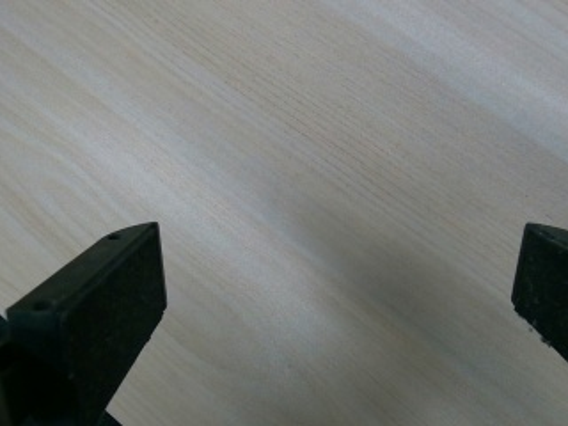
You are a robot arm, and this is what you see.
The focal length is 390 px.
Depth check: is the surface at column 467, row 355 in front of the surface at column 0, row 210 from the camera's point of view? Return a boolean.
=> true
Depth check: is the surface at column 485, row 409 in front of the surface at column 554, row 307 from the camera's point of view? Return a boolean.
=> false
Depth check: is the surface at column 121, row 181 in front of the surface at column 519, row 224 from the camera's point of view? Return a boolean.
=> false
depth of the surface at column 343, row 283
A rough figure will do. Spell it out.
=> fifteen centimetres
How far would I have to move to get from the surface at column 121, row 181 to the surface at column 343, row 283 in a straight line? A rough figure will do. Spell it out.
=> ten centimetres
Find the real distance, not the image one, between the surface at column 554, row 307 and the surface at column 467, row 355. A rough figure will do. Spell it out.
=> seven centimetres
